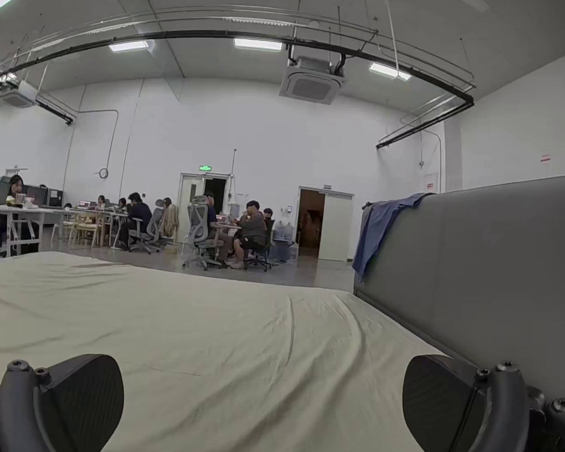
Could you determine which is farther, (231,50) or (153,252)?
(231,50)

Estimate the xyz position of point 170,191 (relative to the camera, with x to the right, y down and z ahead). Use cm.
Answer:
(-329.0, -104.7, 698.0)

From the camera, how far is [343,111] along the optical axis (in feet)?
24.880

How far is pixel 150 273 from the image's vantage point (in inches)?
47.38

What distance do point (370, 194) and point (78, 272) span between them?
25.711 feet

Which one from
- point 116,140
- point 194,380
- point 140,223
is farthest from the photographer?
point 116,140

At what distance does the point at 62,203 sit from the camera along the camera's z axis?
21.048 feet

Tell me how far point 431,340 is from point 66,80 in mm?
11171

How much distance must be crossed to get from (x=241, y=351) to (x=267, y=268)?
163.38 inches

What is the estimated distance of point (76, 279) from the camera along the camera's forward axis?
0.831 m

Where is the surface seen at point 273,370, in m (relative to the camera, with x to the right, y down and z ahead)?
(-0.016, 0.326, 0.515)

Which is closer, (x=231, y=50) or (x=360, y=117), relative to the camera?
(x=231, y=50)

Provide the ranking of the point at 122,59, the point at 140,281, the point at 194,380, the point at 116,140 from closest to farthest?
the point at 194,380 < the point at 140,281 < the point at 122,59 < the point at 116,140

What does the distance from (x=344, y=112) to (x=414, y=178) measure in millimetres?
3181

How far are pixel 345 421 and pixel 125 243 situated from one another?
5.285 metres

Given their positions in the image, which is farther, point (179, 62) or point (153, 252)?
point (179, 62)

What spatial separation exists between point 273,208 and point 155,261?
13.271 feet

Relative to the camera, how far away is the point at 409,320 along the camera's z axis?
84.1cm

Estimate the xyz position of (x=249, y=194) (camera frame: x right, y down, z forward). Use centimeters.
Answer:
(-95.7, -91.6, 727.4)

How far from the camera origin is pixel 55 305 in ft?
1.816

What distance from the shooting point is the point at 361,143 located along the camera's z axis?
7.652m

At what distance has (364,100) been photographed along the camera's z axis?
25.083 feet

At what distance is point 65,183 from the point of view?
6.424 meters
